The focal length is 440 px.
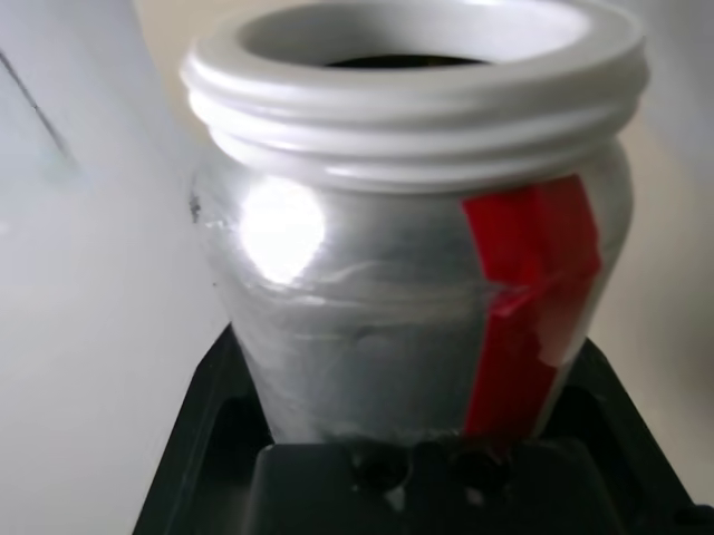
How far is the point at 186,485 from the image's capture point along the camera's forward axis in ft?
0.227

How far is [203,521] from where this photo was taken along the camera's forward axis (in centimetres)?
6.8

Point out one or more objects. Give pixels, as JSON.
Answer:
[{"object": "bottle", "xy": [379, 302]}]

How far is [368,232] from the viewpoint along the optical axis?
0.194 ft

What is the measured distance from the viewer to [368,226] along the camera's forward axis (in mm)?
59

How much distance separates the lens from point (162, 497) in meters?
0.068

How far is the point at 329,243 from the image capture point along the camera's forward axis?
0.197 ft

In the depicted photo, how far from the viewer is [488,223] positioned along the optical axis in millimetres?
61

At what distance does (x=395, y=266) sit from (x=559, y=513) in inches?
1.51

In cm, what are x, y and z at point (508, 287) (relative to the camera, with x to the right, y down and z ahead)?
(2.1, 0.2, 6.0)

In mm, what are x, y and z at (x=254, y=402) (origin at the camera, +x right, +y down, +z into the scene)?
(-19, 25, 82)

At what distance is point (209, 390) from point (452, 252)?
53mm

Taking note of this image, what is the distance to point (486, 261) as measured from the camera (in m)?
0.060

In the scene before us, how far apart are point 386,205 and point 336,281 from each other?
0.012 meters
